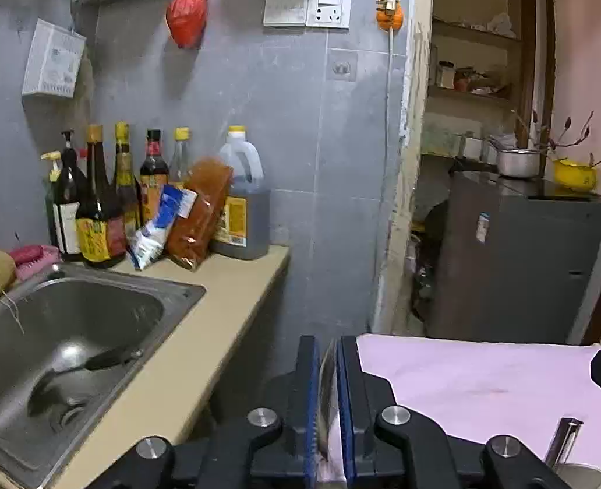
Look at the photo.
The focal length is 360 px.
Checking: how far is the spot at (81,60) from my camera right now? The camera is 64 centimeters from the spot at (81,60).
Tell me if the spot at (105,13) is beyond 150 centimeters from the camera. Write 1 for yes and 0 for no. 0
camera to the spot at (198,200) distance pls It's roughly 64 centimeters from the lens.
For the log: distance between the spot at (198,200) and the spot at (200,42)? Around 35 centimeters.
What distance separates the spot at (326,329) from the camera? 82 centimeters from the camera.
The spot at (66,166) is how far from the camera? Somewhere near 59 centimeters.
